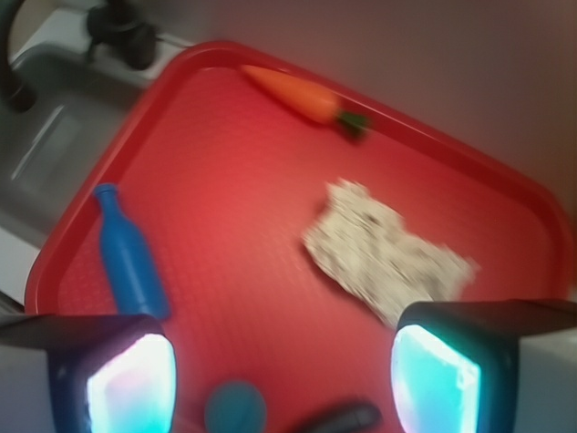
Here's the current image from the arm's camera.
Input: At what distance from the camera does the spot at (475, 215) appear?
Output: ~269 mm
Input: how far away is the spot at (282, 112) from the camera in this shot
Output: ~278 mm
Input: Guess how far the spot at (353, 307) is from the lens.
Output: ~237 mm
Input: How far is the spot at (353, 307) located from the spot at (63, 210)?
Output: ~255 mm
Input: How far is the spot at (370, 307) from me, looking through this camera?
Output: ~232 mm
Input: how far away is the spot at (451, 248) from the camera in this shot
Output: ~258 mm
